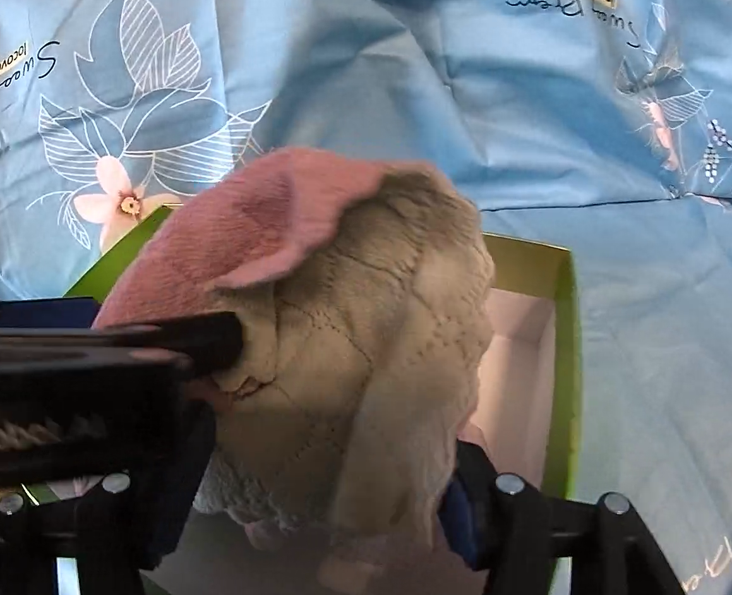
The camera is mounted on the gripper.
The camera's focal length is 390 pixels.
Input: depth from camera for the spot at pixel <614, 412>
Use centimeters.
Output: 18.5 cm
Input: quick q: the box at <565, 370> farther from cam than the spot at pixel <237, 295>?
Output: yep
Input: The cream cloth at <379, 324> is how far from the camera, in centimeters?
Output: 9.5 cm
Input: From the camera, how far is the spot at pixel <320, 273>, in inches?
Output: 3.8 in
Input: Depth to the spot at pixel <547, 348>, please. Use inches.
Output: 7.3 in
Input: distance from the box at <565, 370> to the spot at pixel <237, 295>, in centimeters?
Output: 12.4 cm
